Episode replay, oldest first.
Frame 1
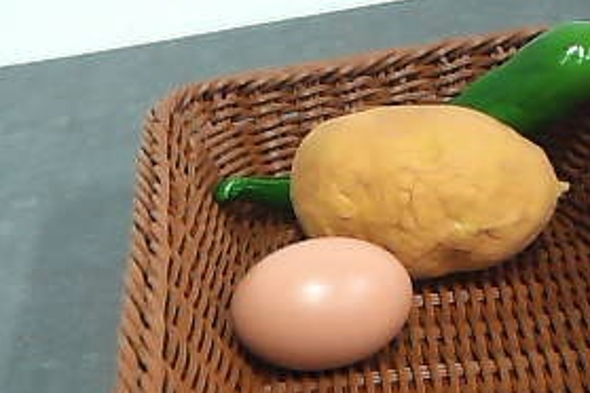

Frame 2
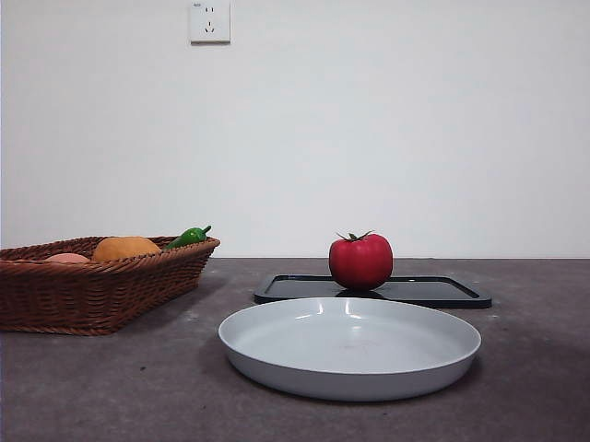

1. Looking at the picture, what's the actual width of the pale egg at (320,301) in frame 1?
about 2.4 inches
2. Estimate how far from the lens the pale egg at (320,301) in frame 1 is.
about 11.8 inches
